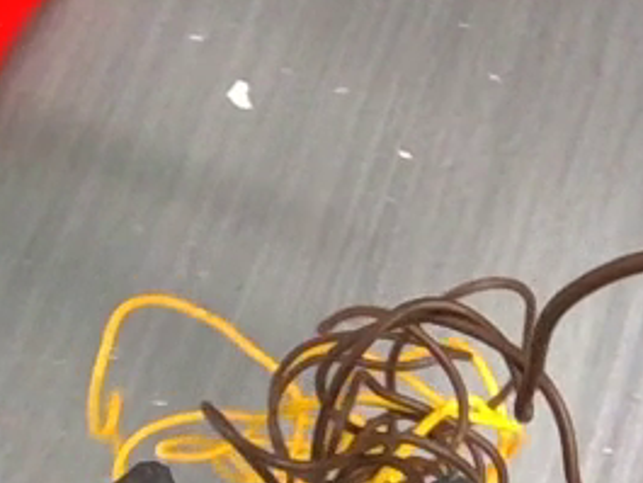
Would you say pixel (x=590, y=469) sits under 46 centimeters away from the camera?

Yes

From this vantage point, how far off is pixel (x=234, y=309)? Reply in plain English.

Pixel (x=234, y=309) is at a depth of 35.7 centimeters.

How far is pixel (x=418, y=47) from where the picture was taken? Reply in plain English.

From the lens, pixel (x=418, y=47) is about 40.7 centimeters away.

